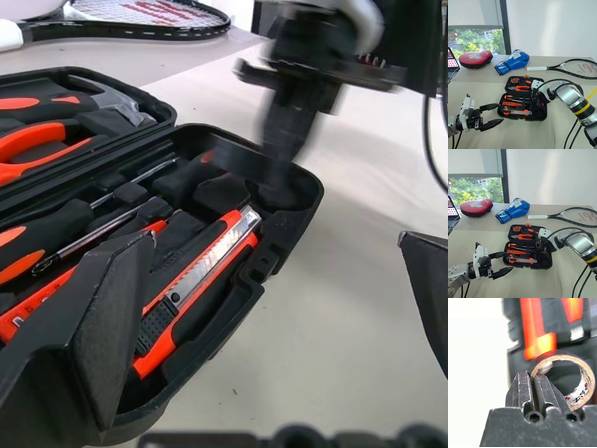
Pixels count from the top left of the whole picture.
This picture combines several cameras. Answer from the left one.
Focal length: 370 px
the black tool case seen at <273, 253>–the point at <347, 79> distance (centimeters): 11.1
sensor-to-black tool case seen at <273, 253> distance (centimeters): 22.4
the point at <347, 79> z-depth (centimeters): 20.9
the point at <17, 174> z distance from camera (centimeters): 22.8
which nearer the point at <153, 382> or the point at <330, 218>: point at <153, 382>
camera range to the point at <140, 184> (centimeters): 25.8
